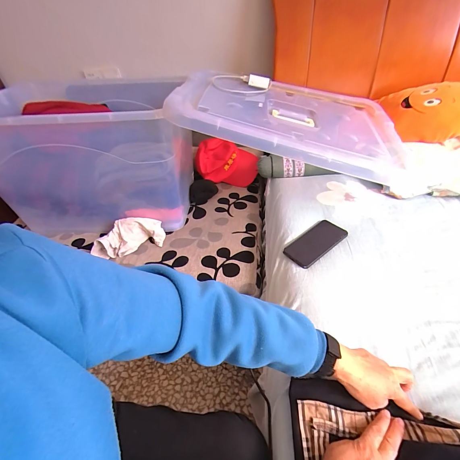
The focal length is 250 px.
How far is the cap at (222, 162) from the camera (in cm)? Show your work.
Edge pixels: (195, 155), (257, 172)
Actual span ≈ 25.5 cm
Span in the image = √((257 − 195)² + (172 − 155)²) = 64 px
Distance = focal length × actual span ÷ span in the image = 250 × 25.5 ÷ 64 = 99.6 cm
